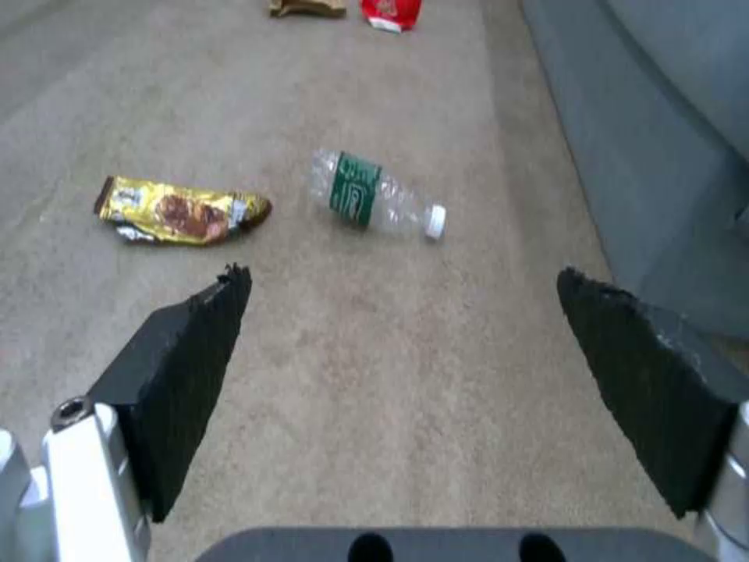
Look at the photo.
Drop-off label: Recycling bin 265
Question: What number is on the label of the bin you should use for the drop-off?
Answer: 265

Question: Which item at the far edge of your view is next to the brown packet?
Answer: The red packet

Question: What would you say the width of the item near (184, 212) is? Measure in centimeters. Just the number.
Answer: 7.2

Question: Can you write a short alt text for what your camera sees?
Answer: A robot gripper is open above a carpet with a bottle and some snack packets lying on it.

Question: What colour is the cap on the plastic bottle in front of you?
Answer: The bottle's cap is white.

